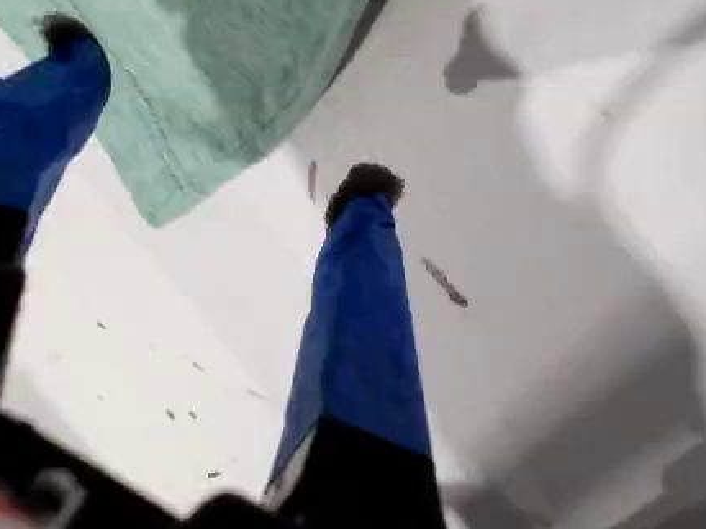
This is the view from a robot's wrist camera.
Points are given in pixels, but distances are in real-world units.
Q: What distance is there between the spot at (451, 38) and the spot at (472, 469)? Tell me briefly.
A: 127 millimetres or so.
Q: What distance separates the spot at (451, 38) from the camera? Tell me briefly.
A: Approximately 167 millimetres.
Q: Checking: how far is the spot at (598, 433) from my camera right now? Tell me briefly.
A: Maybe 211 millimetres.
